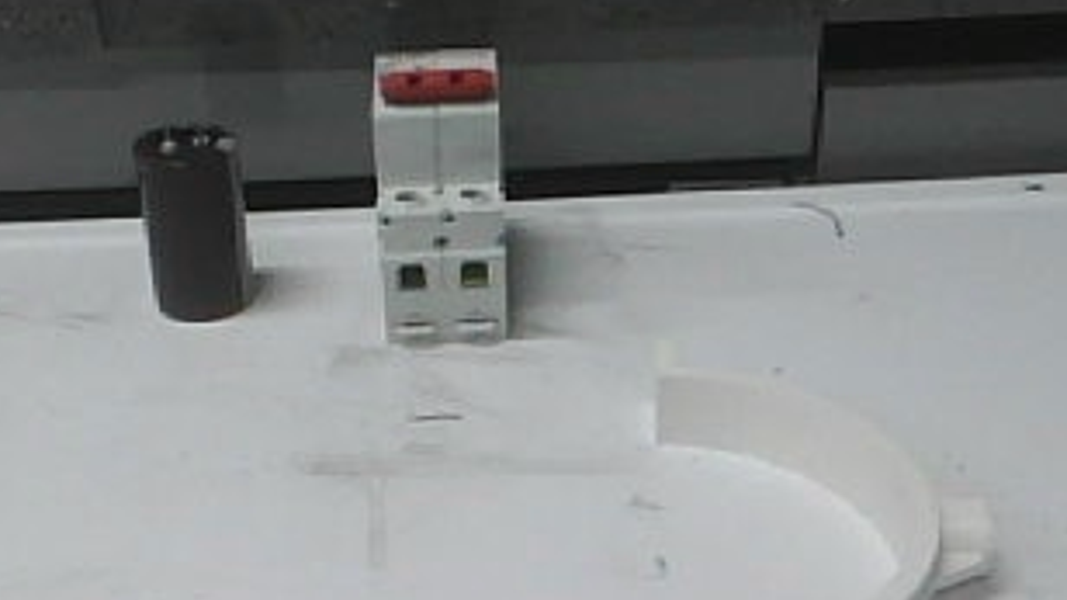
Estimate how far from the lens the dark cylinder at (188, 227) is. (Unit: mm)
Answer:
About 487 mm.
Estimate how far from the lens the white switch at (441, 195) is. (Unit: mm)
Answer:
About 469 mm.
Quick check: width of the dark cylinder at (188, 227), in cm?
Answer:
It's about 3 cm across.
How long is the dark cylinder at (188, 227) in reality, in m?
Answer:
Roughly 0.06 m.
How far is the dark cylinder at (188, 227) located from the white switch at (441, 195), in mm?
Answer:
My estimate is 75 mm.
